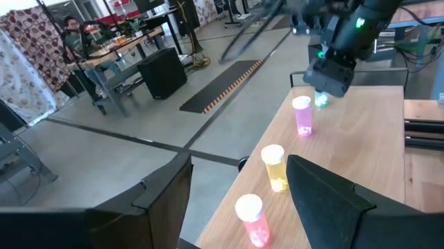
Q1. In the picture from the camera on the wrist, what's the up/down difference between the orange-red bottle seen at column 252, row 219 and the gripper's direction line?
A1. down: 98 mm

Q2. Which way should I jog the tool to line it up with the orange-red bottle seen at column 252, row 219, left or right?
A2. right

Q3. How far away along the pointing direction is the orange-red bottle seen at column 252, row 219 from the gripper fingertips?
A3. 70 mm

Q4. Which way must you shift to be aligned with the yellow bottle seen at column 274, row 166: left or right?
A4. right

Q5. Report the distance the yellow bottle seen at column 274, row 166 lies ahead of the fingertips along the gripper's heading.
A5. 135 mm

